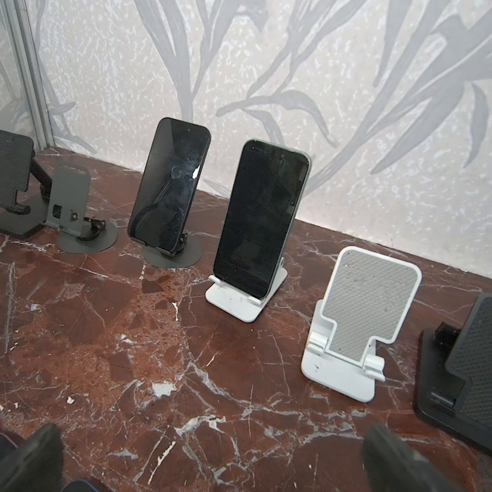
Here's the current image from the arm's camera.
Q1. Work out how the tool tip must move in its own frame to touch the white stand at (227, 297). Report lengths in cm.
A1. The gripper should go 1.7 cm to the right, 10.2 cm down and 23.9 cm forward.

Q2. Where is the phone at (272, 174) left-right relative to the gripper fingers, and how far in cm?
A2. About 5.8 cm to the right, I think.

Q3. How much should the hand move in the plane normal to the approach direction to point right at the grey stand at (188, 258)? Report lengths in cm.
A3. The alignment correction needed for the grey stand at (188, 258) in the gripper's own frame is 3.4 cm to the left and 9.3 cm down.

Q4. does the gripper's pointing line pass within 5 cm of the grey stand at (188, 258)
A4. No

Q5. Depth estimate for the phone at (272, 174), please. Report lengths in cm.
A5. The depth is 29.6 cm.

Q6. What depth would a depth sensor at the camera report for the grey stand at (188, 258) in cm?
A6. 42.3 cm from the camera.

